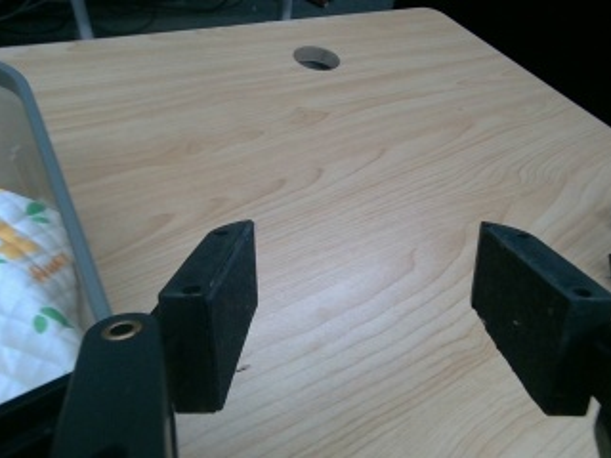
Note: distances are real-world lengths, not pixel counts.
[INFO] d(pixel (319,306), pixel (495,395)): 110mm
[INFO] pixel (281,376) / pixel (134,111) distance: 244mm
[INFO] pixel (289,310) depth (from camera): 242mm
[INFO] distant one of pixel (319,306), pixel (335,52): Pixel (335,52)
